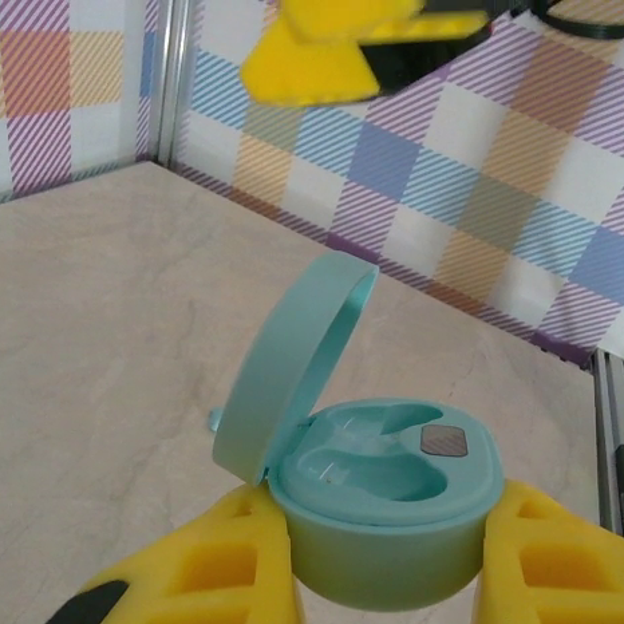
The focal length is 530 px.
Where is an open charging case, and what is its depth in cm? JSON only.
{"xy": [387, 534], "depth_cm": 7.0}
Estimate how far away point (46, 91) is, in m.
0.600
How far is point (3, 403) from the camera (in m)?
0.383
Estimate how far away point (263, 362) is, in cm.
7.9
